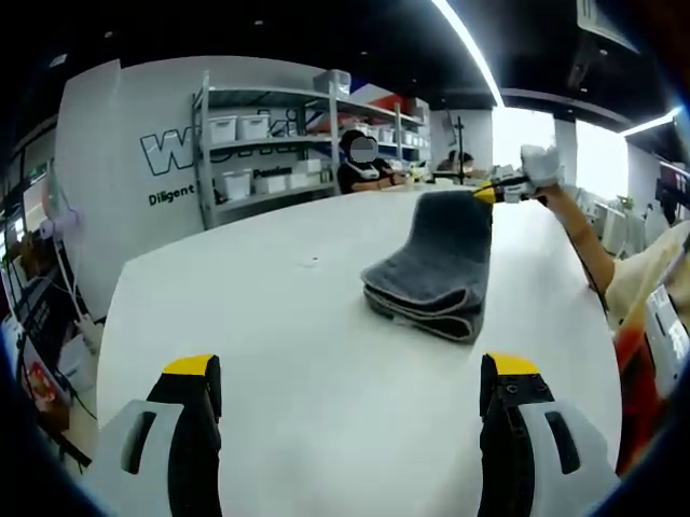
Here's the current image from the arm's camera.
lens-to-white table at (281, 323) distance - 28.7 centimetres
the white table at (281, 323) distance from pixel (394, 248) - 30.9 centimetres
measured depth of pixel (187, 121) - 163.1 centimetres
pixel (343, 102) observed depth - 251.2 centimetres
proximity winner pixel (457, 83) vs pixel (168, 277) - Pixel (168, 277)
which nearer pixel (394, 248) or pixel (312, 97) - Pixel (394, 248)
